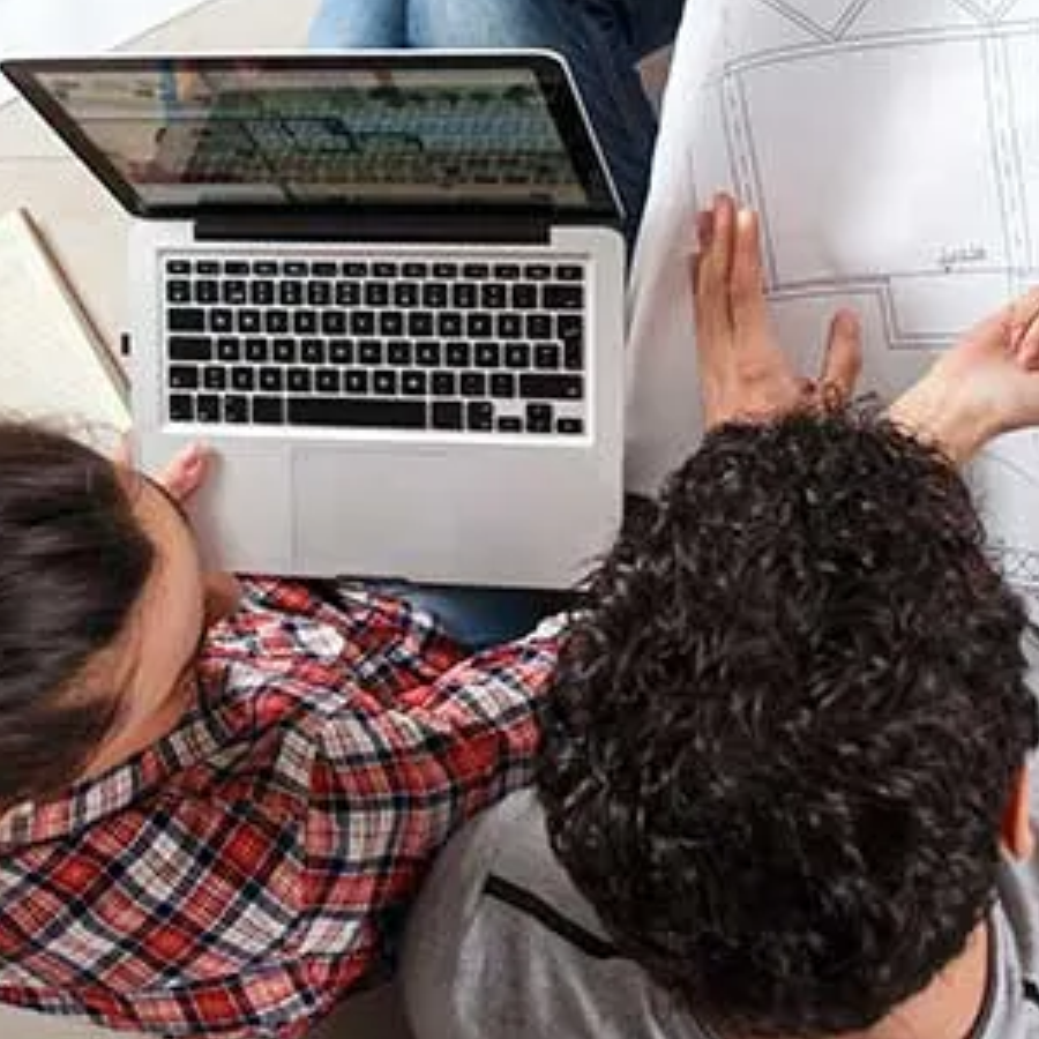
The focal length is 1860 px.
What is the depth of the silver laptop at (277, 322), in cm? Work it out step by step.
Opposite edges: (6, 80), (571, 80)
Actual span ≈ 31.0 cm
Span in the image = 571 - 6 = 565 px
Distance from the camera = focal length · actual span / span in the image = 1860 · 31.0 / 565 = 102.1 cm
